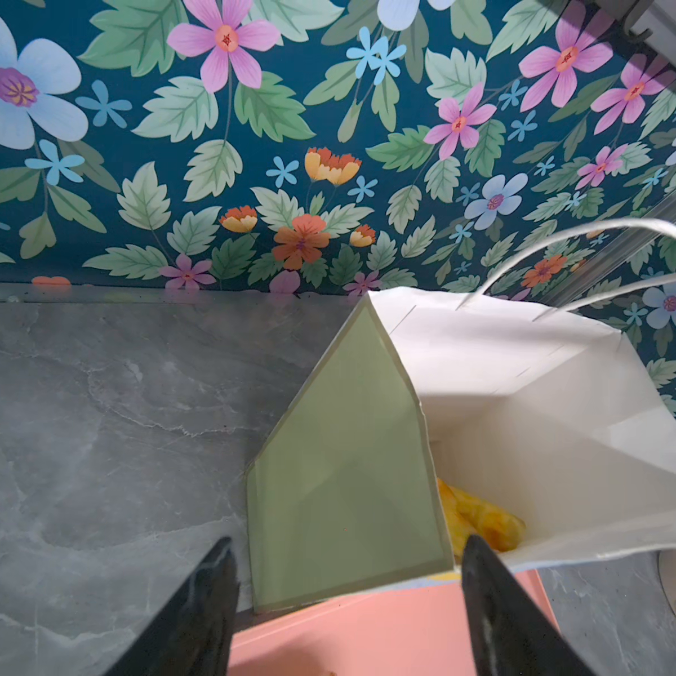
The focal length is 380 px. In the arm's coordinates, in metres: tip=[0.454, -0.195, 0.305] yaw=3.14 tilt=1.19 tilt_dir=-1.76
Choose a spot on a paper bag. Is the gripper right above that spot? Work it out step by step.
Paper bag: at (485, 392)
Where the gripper would land: (194, 636)
Offset right in the picture ~ 0.185 m
Offset up in the picture ~ 0.156 m
Picture right, in the arm's axes = (cos(yaw), sin(yaw)) = (cos(3.14), sin(3.14)) = (-1.000, 0.002)
Picture up, in the arm's axes = (-sin(yaw), cos(yaw)) = (-0.002, -1.000)
Move = offset right * picture right + offset up * picture up = 0.185 * (-1.000, 0.002) + 0.156 * (-0.002, -1.000) = (-0.185, -0.156) m
Goal = tip + move = (0.454, -0.195) + (-0.185, -0.156) = (0.269, -0.351) m
Length of the move = sqrt((-0.185)**2 + (-0.156)**2) = 0.242 m
Lined up (within 0.02 m)? 0.242 >= 0.02, so no
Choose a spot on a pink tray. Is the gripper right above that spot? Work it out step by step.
Pink tray: at (388, 632)
Where the gripper would land: (194, 636)
Offset right in the picture ~ 0.171 m
Offset up in the picture ~ 0.005 m
Picture right, in the arm's axes = (cos(yaw), sin(yaw)) = (cos(3.14), sin(3.14)) = (-1.000, 0.002)
Picture up, in the arm's axes = (-sin(yaw), cos(yaw)) = (-0.002, -1.000)
Move = offset right * picture right + offset up * picture up = 0.171 * (-1.000, 0.002) + 0.005 * (-0.002, -1.000) = (-0.171, -0.005) m
Goal = tip + move = (0.454, -0.195) + (-0.171, -0.005) = (0.283, -0.200) m
Length of the move = sqrt((-0.171)**2 + (-0.005)**2) = 0.171 m
Lined up (within 0.02 m)? 0.171 >= 0.02, so no
